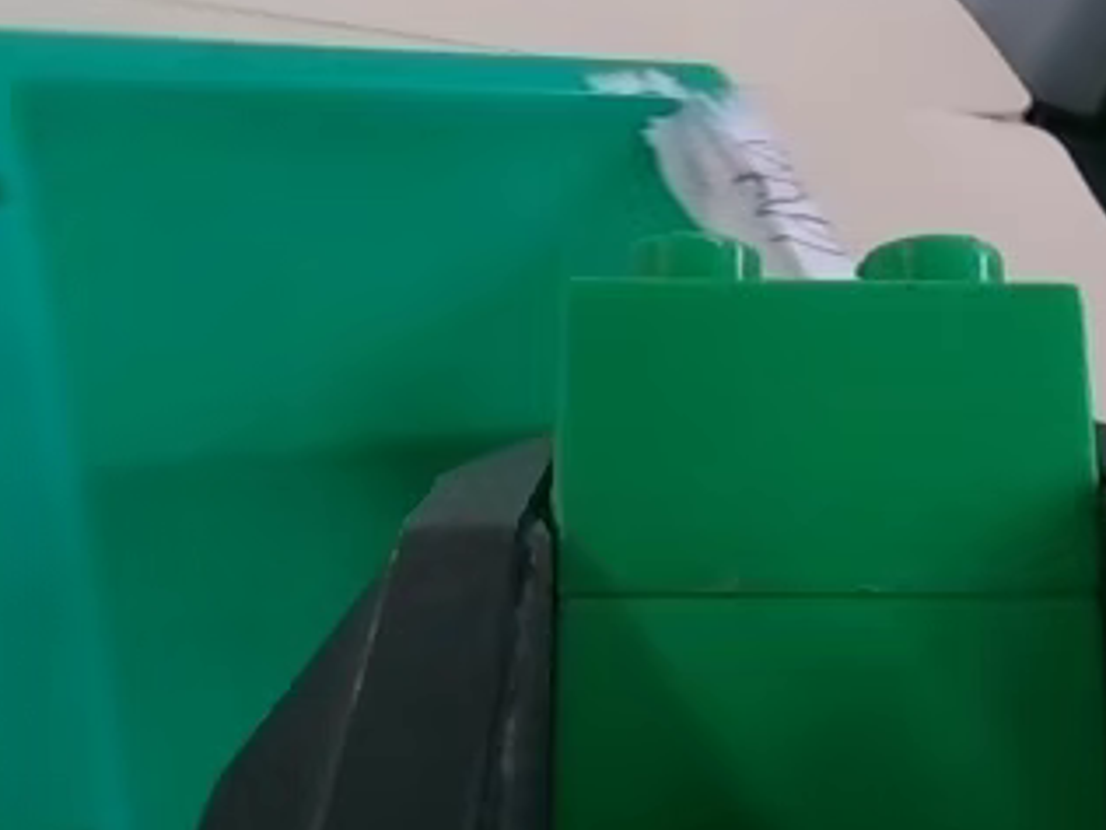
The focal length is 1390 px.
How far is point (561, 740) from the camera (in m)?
0.077
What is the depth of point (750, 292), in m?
0.085
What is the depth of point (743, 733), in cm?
7.8
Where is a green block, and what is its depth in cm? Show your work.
Pixel: (831, 586)
Edge pixels: (558, 437), (1090, 437)
Size in the image = 1090 - 558 = 532 px
Real size ~ 3.2 cm
Distance = focal length * real size / size in the image = 1390 * 3.2 / 532 = 8.4 cm
